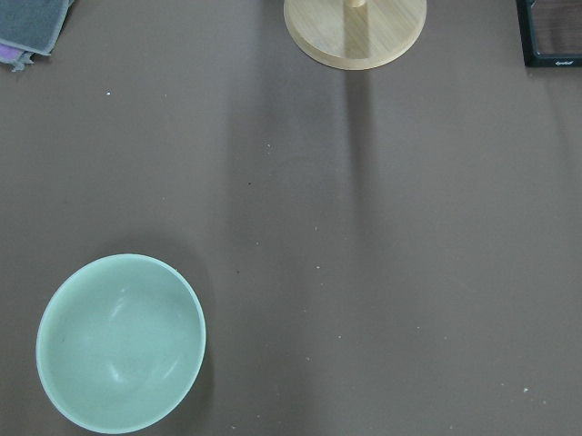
Is the surface at column 426, row 268 or the surface at column 76, row 73 the nearer one?
the surface at column 426, row 268
At what distance from the camera does the surface at column 310, row 137 appear?
42.1cm
From where this photo was taken, how far away is the surface at column 351, row 63?
43.1cm
what is distance of the surface at column 455, row 24 to the camera
44.2cm
Looking at this photo, what's the depth of the surface at column 478, row 148?
40.9cm
camera to the surface at column 491, row 130 distance pls
41.2cm
